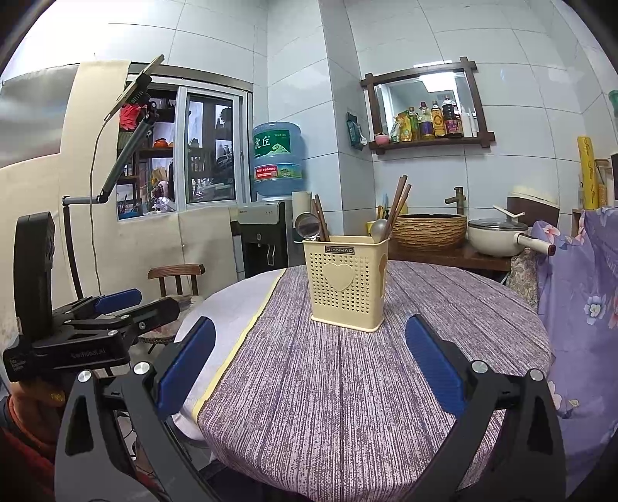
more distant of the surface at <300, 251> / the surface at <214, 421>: surface at <300, 251>
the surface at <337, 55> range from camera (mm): 1071
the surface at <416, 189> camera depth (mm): 1264
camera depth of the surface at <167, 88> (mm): 868
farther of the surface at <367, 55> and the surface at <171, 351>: surface at <367, 55>
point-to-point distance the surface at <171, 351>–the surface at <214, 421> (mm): 196
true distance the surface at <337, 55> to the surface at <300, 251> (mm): 1205
